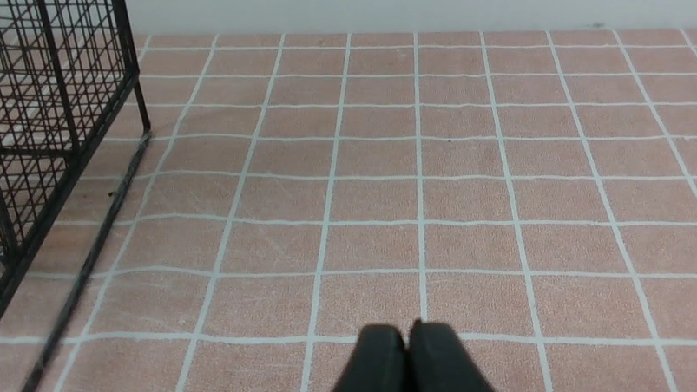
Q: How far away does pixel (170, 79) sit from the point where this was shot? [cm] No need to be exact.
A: 55 centimeters
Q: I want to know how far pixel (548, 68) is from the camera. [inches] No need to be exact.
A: 22 inches
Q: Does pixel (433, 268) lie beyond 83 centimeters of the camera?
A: no
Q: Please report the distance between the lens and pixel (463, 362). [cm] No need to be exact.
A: 10 centimeters
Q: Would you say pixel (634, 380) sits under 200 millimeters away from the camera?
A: no
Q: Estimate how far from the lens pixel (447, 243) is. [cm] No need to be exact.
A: 40 centimeters
